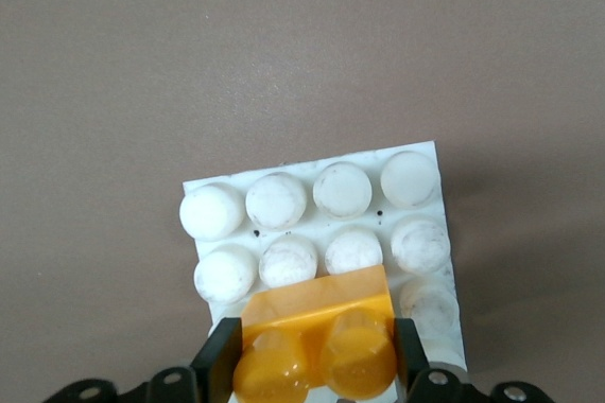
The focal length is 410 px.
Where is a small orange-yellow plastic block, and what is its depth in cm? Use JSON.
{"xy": [316, 332], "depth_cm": 14.8}
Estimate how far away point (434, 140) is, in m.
0.207
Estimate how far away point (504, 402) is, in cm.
10.2
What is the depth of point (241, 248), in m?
0.204
